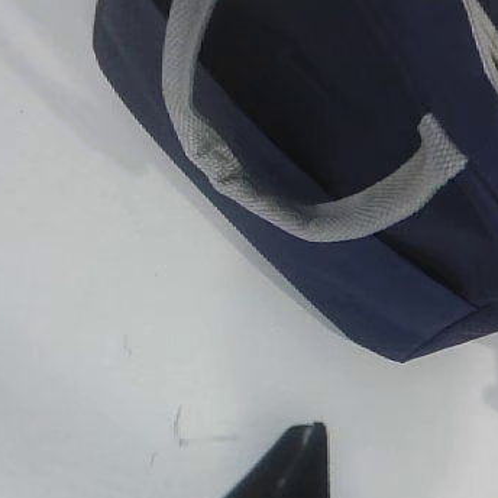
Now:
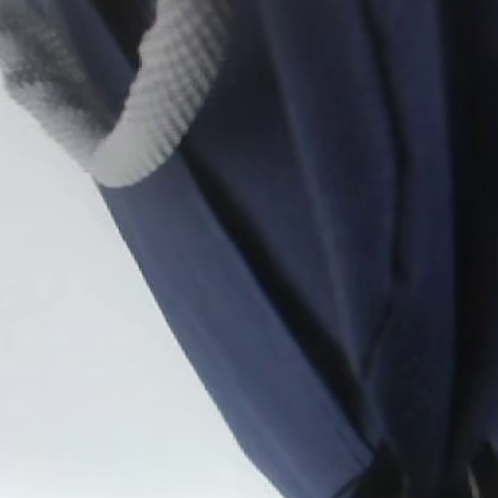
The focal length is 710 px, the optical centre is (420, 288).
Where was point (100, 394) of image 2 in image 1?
[41, 425]
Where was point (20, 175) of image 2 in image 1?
[47, 240]
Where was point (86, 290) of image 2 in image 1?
[62, 340]
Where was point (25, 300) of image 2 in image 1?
[12, 334]
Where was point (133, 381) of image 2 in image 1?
[72, 422]
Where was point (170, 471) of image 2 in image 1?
out of view
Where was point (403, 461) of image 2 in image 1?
on the gripper
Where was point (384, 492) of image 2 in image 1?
on the gripper
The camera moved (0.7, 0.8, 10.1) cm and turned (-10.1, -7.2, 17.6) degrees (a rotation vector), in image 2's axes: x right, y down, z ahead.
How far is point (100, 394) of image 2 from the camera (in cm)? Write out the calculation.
Same point in image 1: (41, 425)
Lens distortion: small
Corrected for the turn = (41, 425) rotated by (10.1, 7.2, -17.6) degrees = (192, 382)
Disparity in x = 192 - 100 = 92 px
Pixels from centre = 192 - 420 = -228 px
Depth = (focal length * move right - pixels from centre * move ahead) / disparity = (710 * 0.7 - (-228) * 10.1) / 92 = (497 - (-2302.8)) / 92 = 2799.8 / 92 = 30.4 cm
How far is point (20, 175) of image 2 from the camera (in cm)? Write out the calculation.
Same point in image 1: (47, 240)
Lens distortion: small
Corrected for the turn = (47, 240) rotated by (10.1, 7.2, -17.6) degrees = (133, 218)
Disparity in x = 133 - 20 = 113 px
Pixels from centre = 133 - 420 = -287 px
Depth = (focal length * move right - pixels from centre * move ahead) / disparity = (710 * 0.7 - (-287) * 10.1) / 113 = (497 - (-2898.7)) / 113 = 3395.7 / 113 = 30.1 cm
